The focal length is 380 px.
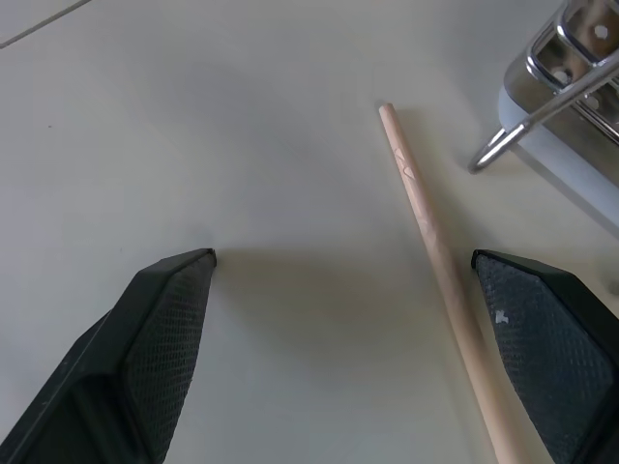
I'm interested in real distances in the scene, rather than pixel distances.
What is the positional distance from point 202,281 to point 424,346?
5.7 cm

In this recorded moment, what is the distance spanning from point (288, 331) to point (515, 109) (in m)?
0.08

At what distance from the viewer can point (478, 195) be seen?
106 millimetres

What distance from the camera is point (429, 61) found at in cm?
11.5

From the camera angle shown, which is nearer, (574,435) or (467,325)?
(574,435)

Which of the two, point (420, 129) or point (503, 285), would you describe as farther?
point (420, 129)

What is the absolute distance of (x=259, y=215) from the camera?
0.10 meters

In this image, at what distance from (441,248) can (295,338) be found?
0.04 m

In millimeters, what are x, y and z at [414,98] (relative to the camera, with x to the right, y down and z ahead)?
(31, -40, 113)

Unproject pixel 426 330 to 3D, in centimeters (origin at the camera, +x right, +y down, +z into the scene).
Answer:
(3.0, 2.5, 9.7)

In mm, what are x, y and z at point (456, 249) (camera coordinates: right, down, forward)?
(40, 4, 103)

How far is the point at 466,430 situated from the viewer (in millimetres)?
89

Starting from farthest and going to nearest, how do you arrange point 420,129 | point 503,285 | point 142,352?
point 420,129 → point 503,285 → point 142,352

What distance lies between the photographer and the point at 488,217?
10.5 cm

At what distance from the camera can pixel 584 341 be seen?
0.06 m

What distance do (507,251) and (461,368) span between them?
3.4cm

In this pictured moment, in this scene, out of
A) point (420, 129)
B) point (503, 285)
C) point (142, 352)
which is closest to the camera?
point (142, 352)

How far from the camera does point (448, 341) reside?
0.10 meters

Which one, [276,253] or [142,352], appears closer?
[142,352]

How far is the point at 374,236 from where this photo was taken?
0.339 feet

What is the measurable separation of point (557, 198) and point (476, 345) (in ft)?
0.16

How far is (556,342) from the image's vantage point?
0.218 feet

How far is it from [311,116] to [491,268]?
0.06m
